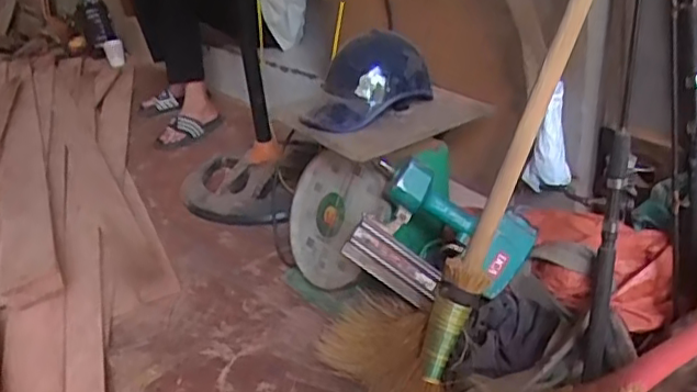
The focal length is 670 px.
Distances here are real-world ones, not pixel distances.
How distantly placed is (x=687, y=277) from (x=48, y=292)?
1.15 meters

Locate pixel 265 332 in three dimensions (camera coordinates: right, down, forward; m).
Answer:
(-0.155, 0.253, 1.249)

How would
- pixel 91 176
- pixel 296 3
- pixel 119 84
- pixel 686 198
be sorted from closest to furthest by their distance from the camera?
pixel 686 198 → pixel 91 176 → pixel 296 3 → pixel 119 84

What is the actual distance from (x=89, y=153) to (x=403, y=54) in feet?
3.58

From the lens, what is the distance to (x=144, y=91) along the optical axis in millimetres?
2418

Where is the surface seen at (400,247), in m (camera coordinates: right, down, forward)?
(0.090, 0.090, 1.172)

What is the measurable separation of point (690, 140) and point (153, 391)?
0.98 metres

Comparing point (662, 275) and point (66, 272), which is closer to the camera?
point (662, 275)

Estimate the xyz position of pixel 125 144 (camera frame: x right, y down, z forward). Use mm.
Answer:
(-667, -155, 2013)

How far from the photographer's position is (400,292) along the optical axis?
1.19m

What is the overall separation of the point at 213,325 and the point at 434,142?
0.55m

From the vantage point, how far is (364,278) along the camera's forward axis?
47.94 inches

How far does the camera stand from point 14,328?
120.4cm

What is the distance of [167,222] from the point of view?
1.62 metres

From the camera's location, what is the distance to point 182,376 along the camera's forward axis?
1.17 m

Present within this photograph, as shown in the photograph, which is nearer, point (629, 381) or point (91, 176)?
point (629, 381)

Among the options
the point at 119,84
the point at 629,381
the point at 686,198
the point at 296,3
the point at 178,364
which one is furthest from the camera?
the point at 119,84

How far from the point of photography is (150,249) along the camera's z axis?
1477 mm

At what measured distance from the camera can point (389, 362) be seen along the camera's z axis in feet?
3.64

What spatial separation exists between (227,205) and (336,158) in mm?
495

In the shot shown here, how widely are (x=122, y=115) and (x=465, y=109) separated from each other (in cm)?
140.3

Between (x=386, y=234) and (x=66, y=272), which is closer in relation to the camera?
(x=386, y=234)

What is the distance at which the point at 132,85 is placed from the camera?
2518 mm
